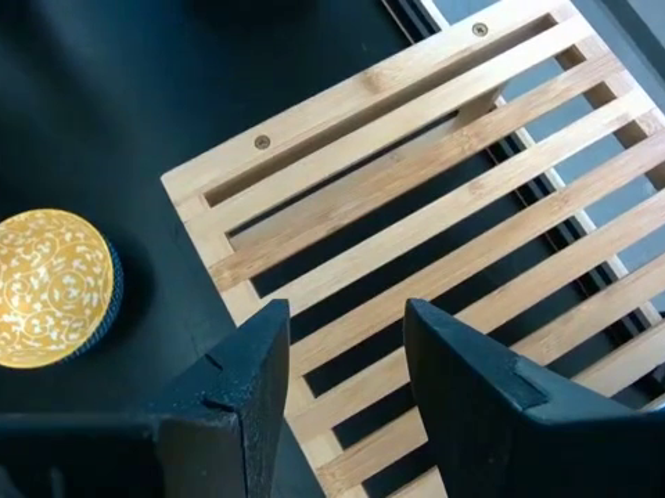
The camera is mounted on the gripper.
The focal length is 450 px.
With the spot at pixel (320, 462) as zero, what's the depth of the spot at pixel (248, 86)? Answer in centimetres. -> 22.7 centimetres
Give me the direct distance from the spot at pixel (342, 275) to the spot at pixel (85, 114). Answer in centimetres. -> 34.6 centimetres
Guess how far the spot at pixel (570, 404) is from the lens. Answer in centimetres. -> 6.0 centimetres
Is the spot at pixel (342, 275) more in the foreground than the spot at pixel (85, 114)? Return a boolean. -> true
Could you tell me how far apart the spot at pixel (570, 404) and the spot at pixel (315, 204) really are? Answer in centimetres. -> 18.1 centimetres
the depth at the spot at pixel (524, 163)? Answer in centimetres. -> 23.8 centimetres
